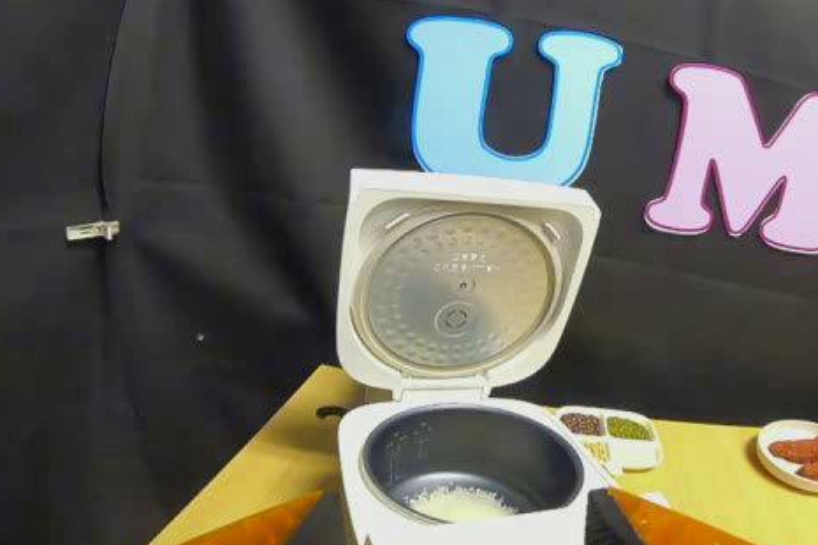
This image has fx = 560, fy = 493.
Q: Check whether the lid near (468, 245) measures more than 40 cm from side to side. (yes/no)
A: no
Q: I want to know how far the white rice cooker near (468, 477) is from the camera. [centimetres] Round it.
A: 55 cm
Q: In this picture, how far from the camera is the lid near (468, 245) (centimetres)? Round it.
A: 51 cm
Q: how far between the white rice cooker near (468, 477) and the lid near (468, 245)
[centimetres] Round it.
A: 28 cm
